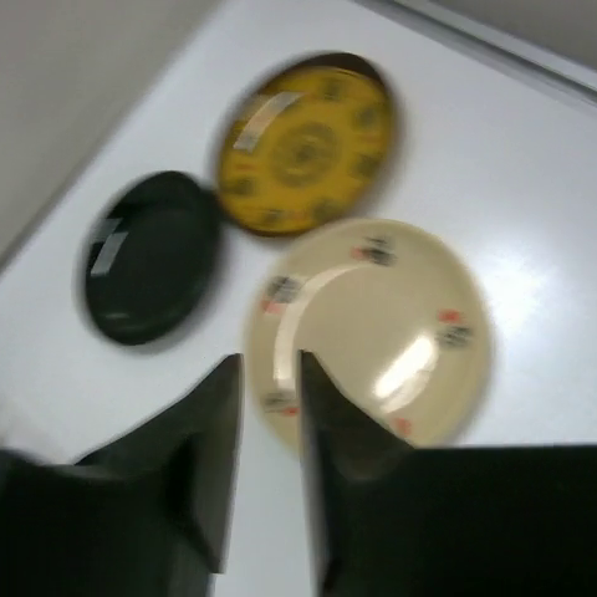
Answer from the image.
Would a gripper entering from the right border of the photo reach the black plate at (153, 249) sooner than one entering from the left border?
no

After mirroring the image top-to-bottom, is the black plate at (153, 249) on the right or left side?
left

